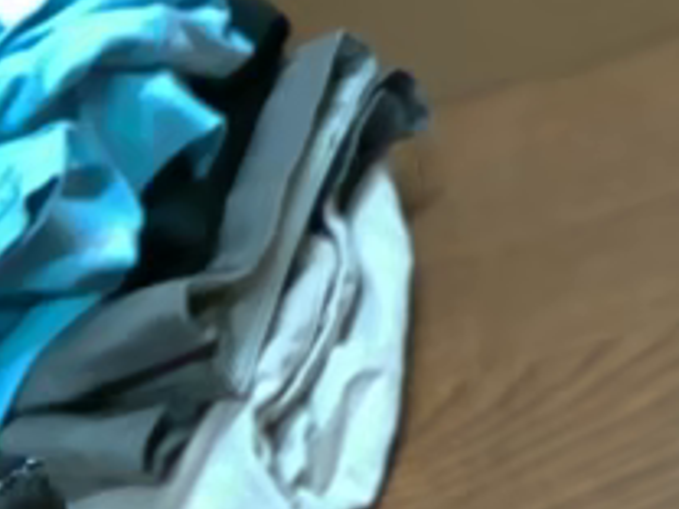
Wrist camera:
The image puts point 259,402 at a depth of 16 inches.
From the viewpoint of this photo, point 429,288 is 20 inches away.
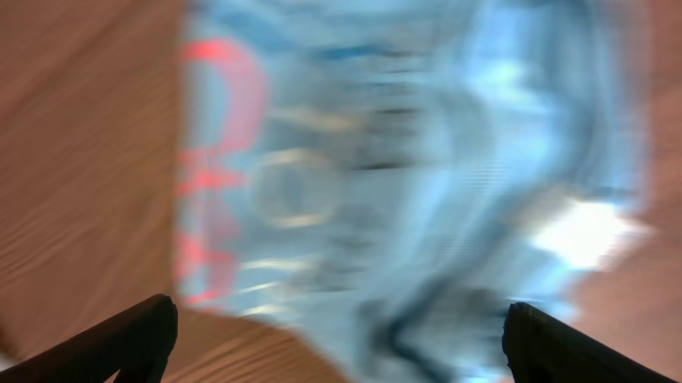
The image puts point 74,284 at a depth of 10 inches.
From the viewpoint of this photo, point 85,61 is 8 inches away.
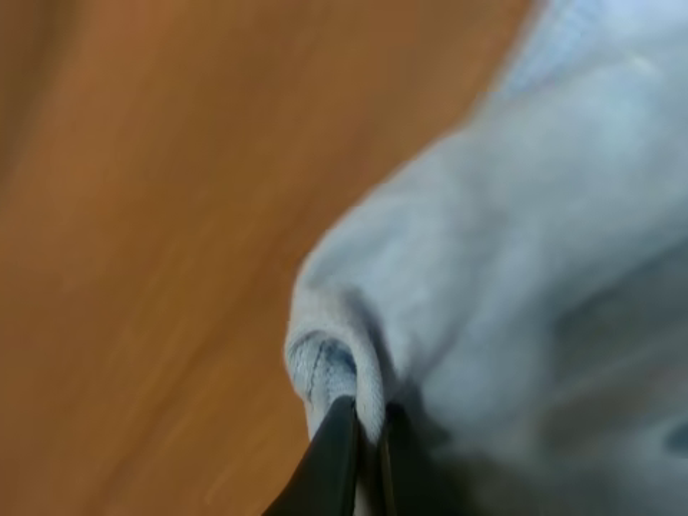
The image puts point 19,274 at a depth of 9 inches.
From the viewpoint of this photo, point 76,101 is 8 inches away.
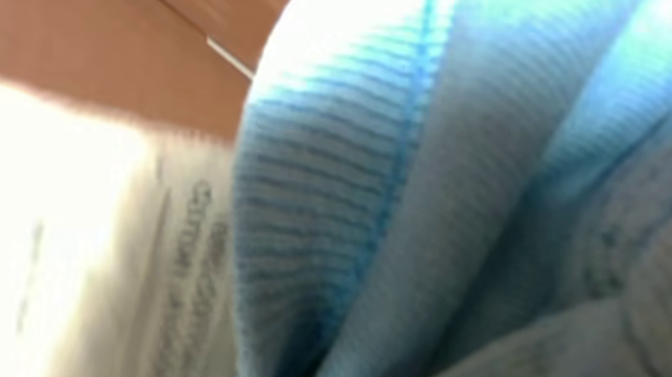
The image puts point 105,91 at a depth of 15 inches.
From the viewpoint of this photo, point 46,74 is 14 inches away.
